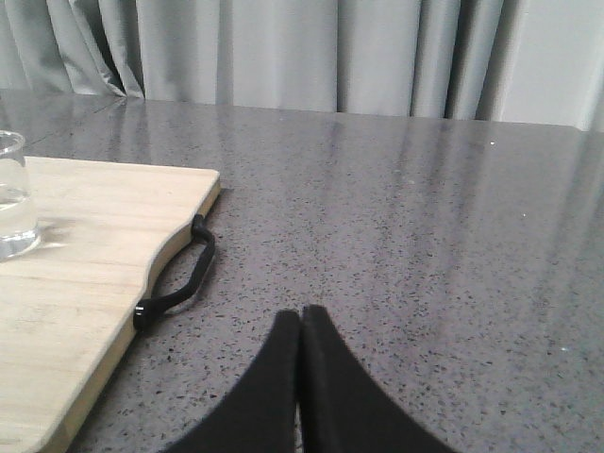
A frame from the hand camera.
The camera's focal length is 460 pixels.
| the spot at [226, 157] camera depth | 0.490 meters |
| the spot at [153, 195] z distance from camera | 0.344 meters |
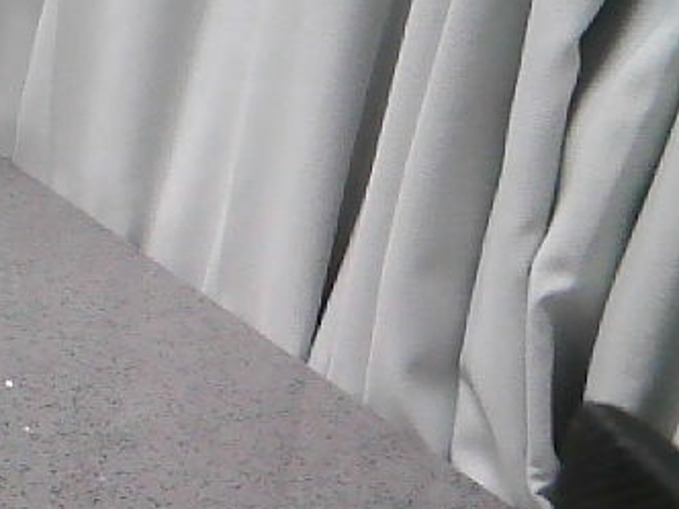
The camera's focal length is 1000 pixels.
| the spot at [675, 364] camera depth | 0.504 meters |
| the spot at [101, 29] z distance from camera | 0.769 meters |
